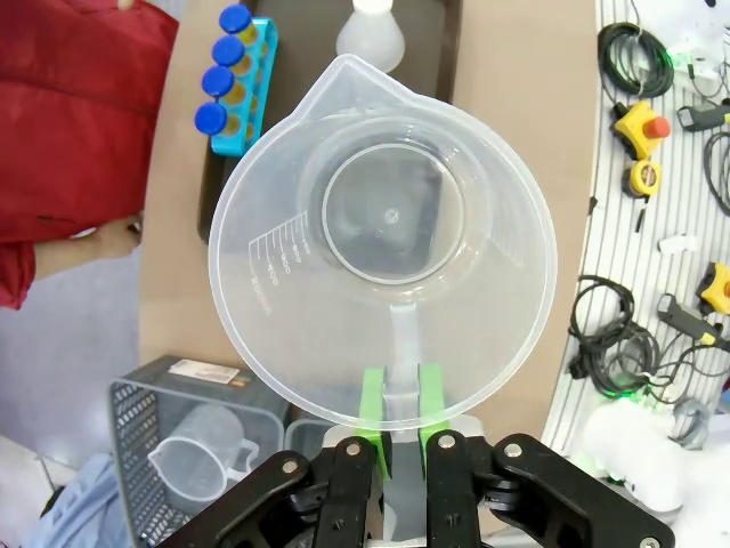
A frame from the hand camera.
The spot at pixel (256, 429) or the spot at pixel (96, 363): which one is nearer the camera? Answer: spot at pixel (256, 429)
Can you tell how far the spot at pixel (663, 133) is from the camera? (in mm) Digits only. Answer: 522
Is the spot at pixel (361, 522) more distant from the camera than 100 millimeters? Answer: no
